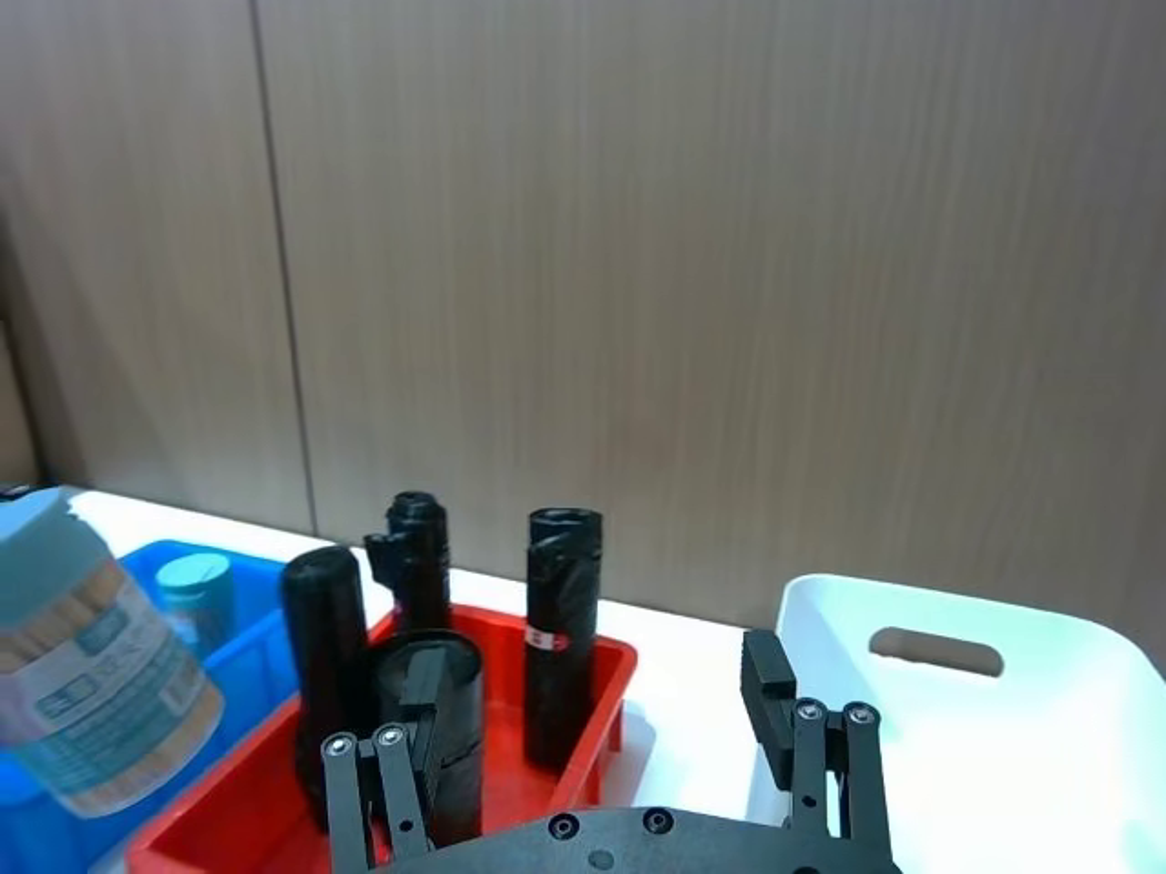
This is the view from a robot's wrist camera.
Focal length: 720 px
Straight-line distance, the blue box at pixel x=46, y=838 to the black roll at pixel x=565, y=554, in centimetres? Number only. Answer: 29.8
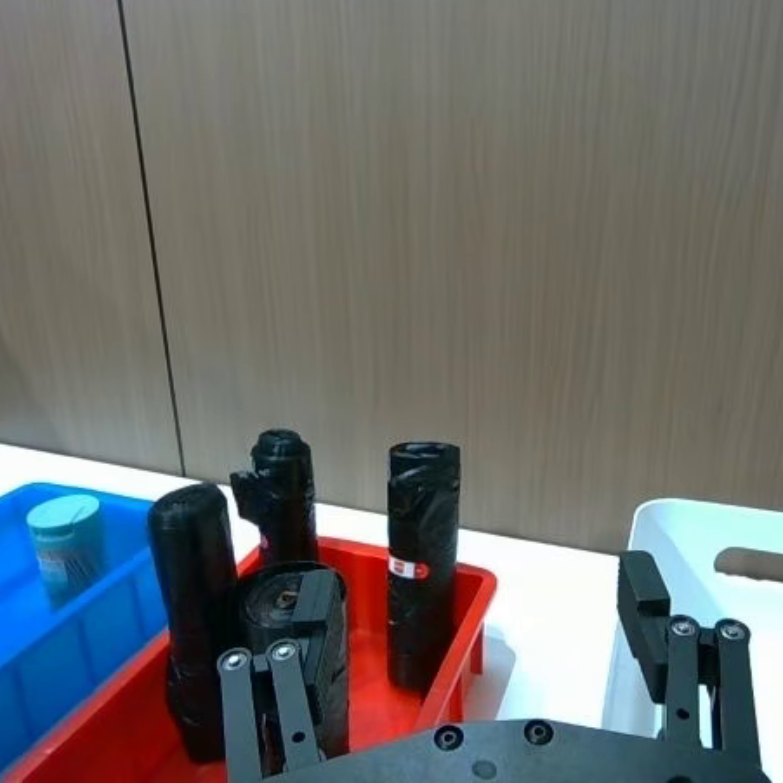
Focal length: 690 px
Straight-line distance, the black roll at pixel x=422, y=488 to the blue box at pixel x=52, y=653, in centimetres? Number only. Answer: 24.7
